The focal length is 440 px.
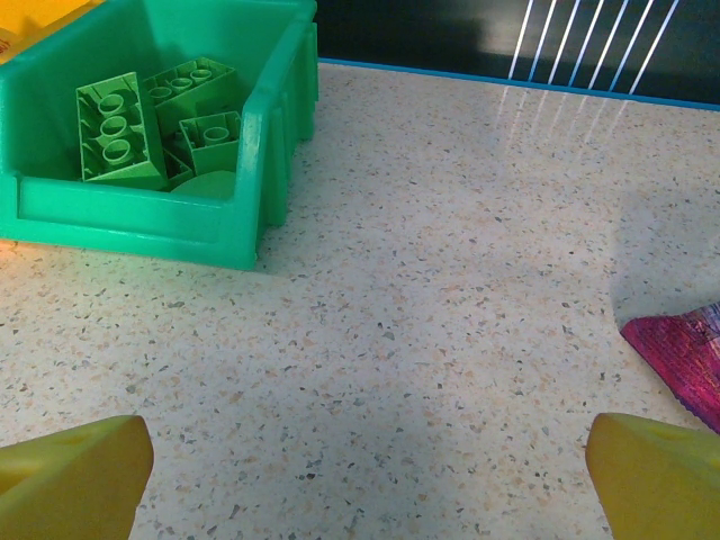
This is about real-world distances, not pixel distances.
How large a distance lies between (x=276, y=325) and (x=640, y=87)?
0.401 metres

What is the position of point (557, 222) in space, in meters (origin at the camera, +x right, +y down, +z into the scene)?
(0.116, -0.031, 0.260)

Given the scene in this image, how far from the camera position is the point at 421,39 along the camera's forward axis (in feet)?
1.316

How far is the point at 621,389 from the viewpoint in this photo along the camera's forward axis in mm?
187

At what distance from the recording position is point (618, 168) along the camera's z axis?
301mm

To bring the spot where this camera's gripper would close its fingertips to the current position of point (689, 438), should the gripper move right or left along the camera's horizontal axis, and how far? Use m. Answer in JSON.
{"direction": "right", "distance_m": 0.056}

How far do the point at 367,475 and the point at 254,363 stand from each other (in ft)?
0.217

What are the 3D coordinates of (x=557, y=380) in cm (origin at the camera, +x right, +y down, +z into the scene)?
(8.4, 4.6, 18.9)

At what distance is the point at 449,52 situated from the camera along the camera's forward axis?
0.405 meters

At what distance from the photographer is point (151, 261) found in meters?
0.226

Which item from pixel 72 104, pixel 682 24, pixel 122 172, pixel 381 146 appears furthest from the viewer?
pixel 682 24

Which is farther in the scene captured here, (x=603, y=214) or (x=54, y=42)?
(x=603, y=214)

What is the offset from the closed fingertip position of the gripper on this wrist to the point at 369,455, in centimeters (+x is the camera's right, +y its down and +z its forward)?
(0.2, 3.3, 7.2)

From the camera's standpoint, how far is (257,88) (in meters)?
0.191

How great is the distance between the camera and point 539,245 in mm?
246

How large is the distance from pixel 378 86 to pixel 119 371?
29.5 centimetres

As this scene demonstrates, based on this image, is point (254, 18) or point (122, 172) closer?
point (122, 172)

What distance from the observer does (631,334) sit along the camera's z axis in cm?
20.0

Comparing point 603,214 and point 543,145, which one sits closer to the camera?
point 603,214

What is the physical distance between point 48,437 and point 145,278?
15.1 centimetres

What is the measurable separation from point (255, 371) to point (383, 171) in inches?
6.24

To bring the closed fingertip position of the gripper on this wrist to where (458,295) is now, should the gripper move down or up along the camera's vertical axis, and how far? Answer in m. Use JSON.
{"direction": "up", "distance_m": 0.024}

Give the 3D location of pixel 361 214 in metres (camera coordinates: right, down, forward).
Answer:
(0.000, -0.035, 0.258)

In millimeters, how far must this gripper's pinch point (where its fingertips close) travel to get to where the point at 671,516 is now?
54

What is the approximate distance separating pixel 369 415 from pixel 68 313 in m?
0.147

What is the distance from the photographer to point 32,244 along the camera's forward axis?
0.759ft

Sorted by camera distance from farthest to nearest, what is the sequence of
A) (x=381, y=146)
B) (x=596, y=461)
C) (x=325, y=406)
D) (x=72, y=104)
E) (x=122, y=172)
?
(x=381, y=146) > (x=72, y=104) > (x=122, y=172) > (x=325, y=406) > (x=596, y=461)
